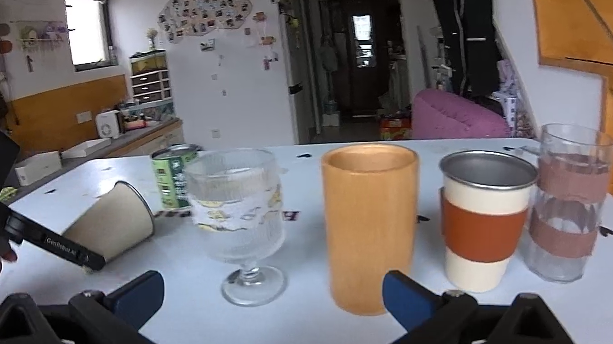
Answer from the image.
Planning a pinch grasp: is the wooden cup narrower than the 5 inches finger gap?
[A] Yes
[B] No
[A]
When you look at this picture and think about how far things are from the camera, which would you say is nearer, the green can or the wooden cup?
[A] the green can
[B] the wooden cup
[B]
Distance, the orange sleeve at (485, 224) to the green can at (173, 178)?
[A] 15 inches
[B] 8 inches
[A]
